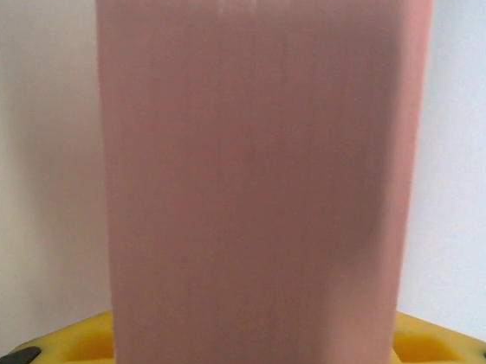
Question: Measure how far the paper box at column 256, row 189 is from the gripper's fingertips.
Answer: 5.8 cm

